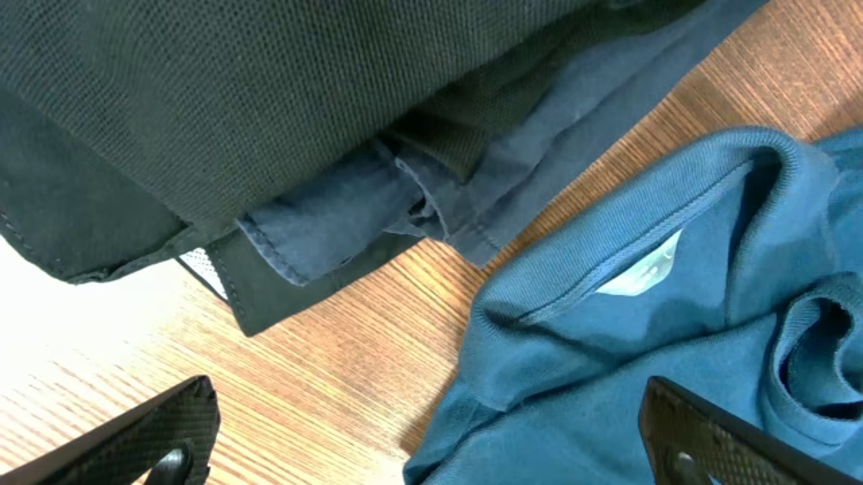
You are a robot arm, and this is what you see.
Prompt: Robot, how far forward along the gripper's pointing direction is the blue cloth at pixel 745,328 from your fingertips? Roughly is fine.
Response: The blue cloth at pixel 745,328 is 0.10 m ahead.

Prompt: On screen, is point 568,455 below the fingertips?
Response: Yes.

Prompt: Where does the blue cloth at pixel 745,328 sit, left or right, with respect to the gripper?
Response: Pretty sure it's right.

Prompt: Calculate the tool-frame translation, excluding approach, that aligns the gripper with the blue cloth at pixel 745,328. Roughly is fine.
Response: Shift 0.15 m to the right and 0.06 m down.

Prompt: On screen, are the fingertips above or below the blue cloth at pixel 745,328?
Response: In the 2D image, the fingertips are below the blue cloth at pixel 745,328.

